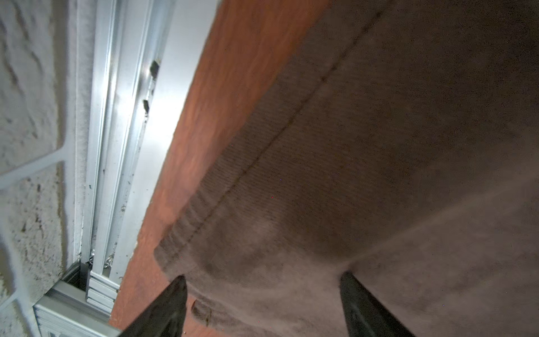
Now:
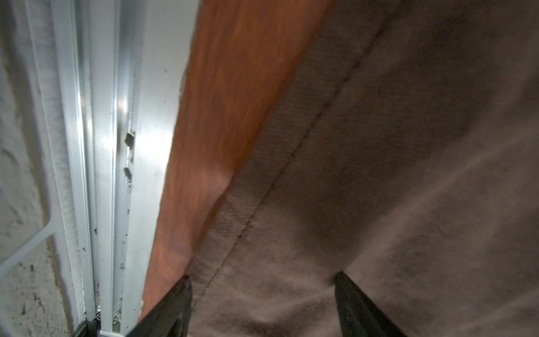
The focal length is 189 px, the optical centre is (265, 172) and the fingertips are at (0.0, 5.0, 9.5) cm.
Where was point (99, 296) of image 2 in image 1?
[96, 238]
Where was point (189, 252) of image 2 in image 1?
[190, 193]
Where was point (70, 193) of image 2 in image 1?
[87, 124]
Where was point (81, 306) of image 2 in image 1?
[77, 245]
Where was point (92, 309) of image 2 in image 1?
[87, 252]
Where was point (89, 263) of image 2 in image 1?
[92, 202]
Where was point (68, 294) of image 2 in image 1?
[67, 228]
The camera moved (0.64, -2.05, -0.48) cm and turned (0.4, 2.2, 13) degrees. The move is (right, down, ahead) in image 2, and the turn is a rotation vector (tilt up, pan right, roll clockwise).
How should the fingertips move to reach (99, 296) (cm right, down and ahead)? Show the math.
In image 1: (96, 238)
Lens distortion: small, but non-square pixels can throw off triangulation
Depth ~ 17.8 cm
Right of the camera ~ -15.7 cm
Down from the camera ~ 10.9 cm
Offset = (right, down, depth) - fingertips = (-15.7, 10.9, 17.8) - (0.0, 5.0, 9.5) = (-15.7, 5.9, 8.3) cm
Between the fingers? no
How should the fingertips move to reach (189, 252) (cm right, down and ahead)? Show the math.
In image 1: (190, 193)
Lens distortion: small, but non-square pixels can throw off triangulation
Depth ~ 9.6 cm
Right of the camera ~ -3.9 cm
Down from the camera ~ 3.8 cm
Offset = (right, down, depth) - fingertips = (-3.9, 3.8, 9.6) - (0.0, 5.0, 9.5) = (-3.9, -1.2, 0.1) cm
Between the fingers? maybe
